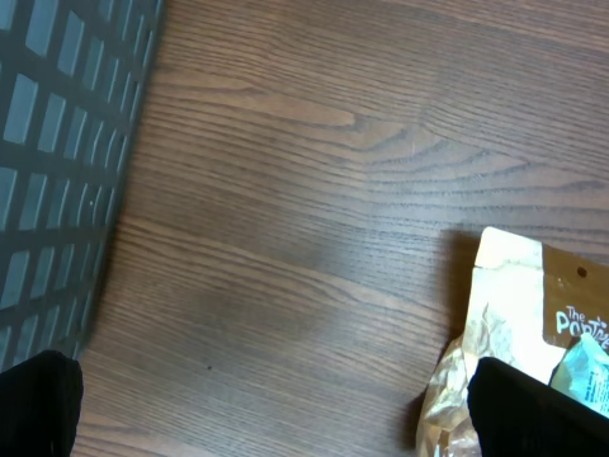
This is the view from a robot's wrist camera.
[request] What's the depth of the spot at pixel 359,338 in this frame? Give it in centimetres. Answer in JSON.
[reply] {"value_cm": 31.7}
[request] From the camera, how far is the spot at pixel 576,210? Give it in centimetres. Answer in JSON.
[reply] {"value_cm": 31.8}
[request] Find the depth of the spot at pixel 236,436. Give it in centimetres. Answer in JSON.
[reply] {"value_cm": 31.7}
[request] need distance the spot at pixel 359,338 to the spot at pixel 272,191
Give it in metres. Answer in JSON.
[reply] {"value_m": 0.130}
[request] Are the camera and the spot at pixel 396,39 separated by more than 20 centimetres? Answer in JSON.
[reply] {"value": true}
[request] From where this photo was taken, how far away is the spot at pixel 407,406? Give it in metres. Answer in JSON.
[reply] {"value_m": 0.318}
